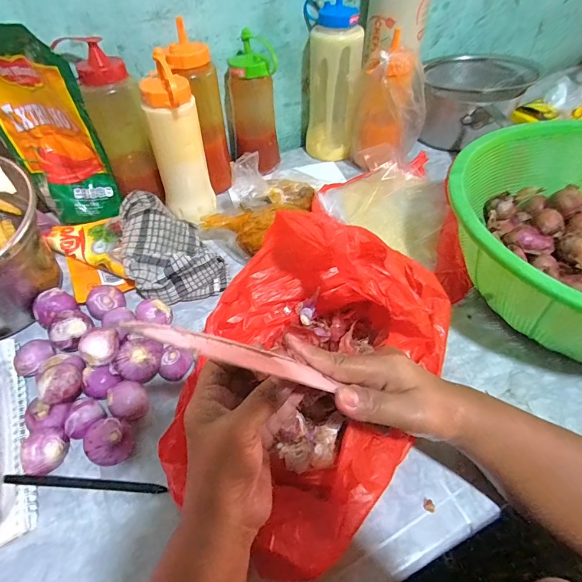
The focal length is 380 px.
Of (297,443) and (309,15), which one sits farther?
(309,15)

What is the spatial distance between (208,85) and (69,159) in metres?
0.219

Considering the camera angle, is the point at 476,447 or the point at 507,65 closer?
the point at 476,447

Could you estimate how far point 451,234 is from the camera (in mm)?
473

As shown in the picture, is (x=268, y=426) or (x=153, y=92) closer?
(x=268, y=426)

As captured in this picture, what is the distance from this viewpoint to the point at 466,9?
2.335 ft

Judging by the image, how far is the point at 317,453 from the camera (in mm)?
337

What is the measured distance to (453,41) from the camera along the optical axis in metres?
0.739

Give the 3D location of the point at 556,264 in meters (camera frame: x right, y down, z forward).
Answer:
(0.323, -0.033, 0.467)

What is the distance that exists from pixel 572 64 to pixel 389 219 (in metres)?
0.849

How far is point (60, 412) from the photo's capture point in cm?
36.7

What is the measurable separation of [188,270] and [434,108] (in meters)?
0.542

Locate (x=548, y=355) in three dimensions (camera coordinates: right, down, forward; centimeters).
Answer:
(28.3, 7.1, 42.2)

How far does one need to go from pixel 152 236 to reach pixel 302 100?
39.6 cm

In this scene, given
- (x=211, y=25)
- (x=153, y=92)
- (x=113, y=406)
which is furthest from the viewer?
(x=211, y=25)

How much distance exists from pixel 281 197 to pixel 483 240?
0.272m

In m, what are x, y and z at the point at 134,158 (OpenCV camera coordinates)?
(-0.236, -0.199, 0.578)

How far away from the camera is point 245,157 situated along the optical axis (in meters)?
0.490

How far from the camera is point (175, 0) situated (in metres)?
0.509

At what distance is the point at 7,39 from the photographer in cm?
43.0

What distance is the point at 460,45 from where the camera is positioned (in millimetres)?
750

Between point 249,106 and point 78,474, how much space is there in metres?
0.541

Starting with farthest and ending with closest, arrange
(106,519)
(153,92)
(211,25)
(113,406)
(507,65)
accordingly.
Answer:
(507,65)
(211,25)
(153,92)
(113,406)
(106,519)
